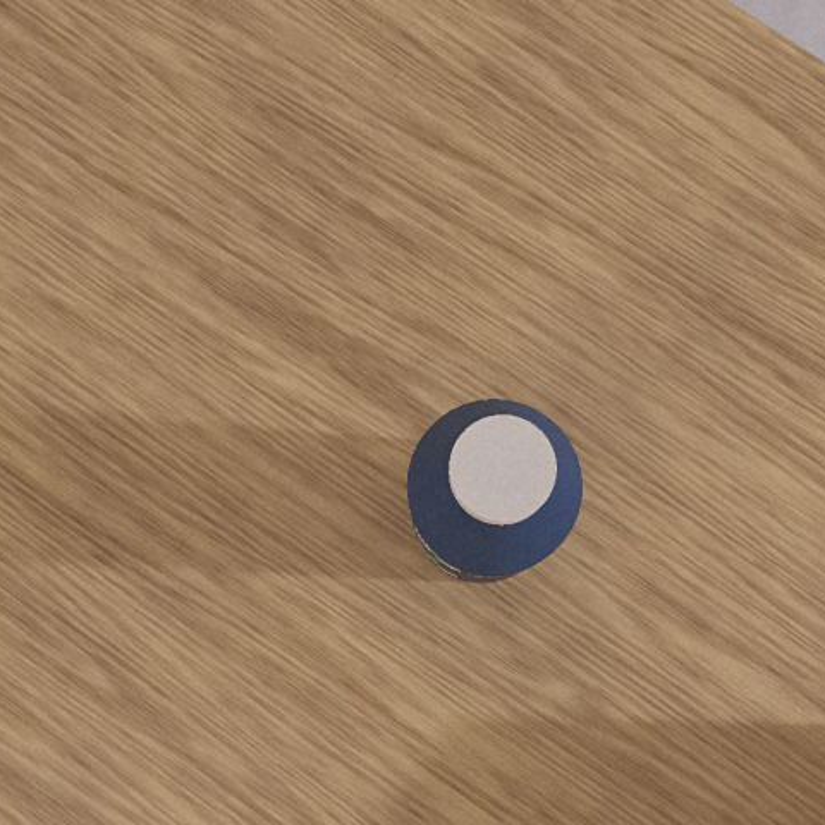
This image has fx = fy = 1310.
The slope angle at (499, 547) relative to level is 66 deg.
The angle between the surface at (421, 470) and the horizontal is 66 deg.
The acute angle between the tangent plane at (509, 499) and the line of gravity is 90 deg.
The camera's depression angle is 81 deg.
